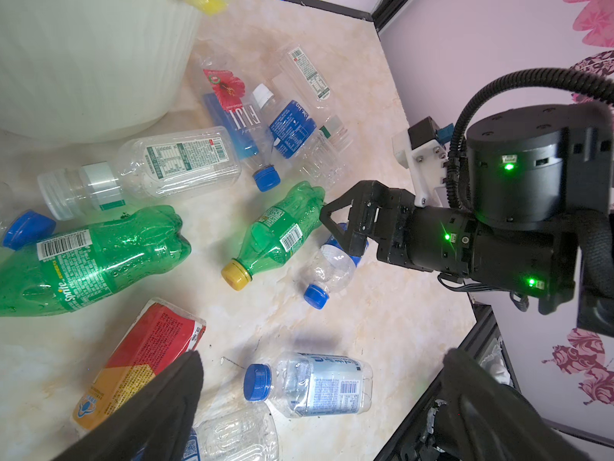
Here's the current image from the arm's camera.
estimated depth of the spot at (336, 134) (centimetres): 40.0
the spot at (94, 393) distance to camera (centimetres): 21.4
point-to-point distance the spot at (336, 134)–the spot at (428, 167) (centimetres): 18.2
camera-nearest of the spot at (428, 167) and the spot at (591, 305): spot at (591, 305)
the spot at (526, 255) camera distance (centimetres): 17.0
